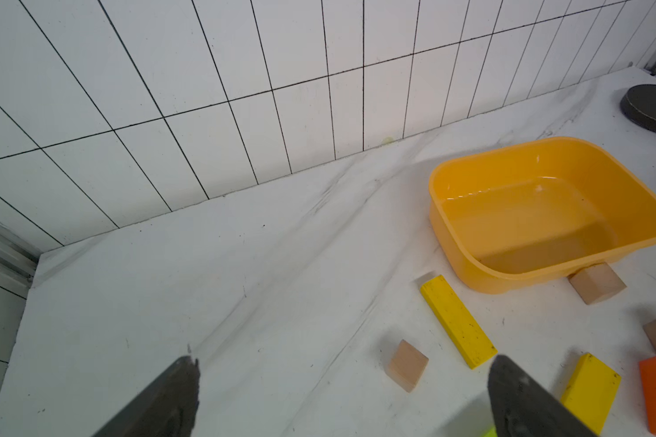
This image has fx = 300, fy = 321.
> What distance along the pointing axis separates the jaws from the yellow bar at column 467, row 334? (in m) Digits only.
0.154
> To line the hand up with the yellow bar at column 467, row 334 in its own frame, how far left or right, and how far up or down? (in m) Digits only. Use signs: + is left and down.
[-0.137, 0.168]
